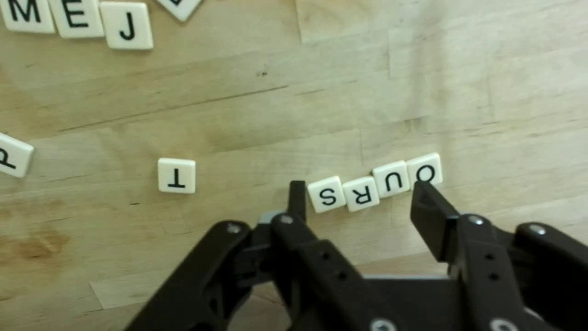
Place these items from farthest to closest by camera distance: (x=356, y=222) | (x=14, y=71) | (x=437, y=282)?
(x=356, y=222), (x=14, y=71), (x=437, y=282)

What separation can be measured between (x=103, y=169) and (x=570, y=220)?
0.28m

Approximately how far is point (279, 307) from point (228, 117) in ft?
0.44

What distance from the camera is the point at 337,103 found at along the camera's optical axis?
170mm

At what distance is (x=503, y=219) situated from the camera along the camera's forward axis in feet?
0.69

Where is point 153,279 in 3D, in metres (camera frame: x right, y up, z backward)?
(-0.089, -0.070, -0.210)

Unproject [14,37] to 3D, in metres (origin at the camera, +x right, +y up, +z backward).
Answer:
(-0.122, 0.056, -0.146)

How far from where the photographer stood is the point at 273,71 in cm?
16.1

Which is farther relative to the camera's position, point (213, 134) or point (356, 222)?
point (356, 222)

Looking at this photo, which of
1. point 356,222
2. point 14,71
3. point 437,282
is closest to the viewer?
point 437,282

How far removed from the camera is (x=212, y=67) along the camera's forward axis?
158 millimetres

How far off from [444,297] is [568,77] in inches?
6.10

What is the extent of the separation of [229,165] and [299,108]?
4.9 cm

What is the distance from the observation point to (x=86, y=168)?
0.17 meters

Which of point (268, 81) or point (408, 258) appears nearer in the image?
point (268, 81)

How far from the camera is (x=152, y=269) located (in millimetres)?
207

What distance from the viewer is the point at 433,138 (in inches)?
7.21

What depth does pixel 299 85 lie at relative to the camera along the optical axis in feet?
0.54

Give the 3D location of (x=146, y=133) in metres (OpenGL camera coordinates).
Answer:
(-0.075, 0.017, -0.169)

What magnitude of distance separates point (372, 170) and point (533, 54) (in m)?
0.10

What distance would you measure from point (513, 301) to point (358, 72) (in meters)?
0.12

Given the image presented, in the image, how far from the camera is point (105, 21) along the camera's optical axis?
14.3 cm
